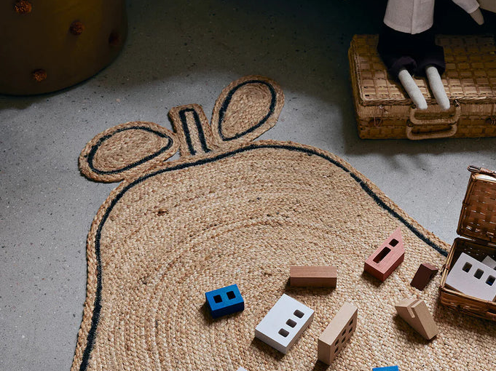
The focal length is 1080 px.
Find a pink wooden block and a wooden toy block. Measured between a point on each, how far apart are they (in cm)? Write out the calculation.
Pink wooden block: pixel (386, 257), depth ≈ 159.3 cm
Wooden toy block: pixel (337, 333), depth ≈ 147.9 cm
Gap across the image ≈ 12.4 cm
Depth gap = 159.3 - 147.9 = 11.4 cm
Straight-line distance = √(gap across the image² + depth gap²) = √(12.4² + 11.4²) = 16.8 cm
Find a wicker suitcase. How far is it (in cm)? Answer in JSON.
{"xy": [459, 84], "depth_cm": 174.7}
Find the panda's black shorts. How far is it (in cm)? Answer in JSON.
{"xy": [409, 51], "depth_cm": 177.4}
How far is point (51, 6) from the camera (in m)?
1.715
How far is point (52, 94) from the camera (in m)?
1.837
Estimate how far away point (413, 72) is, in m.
1.760
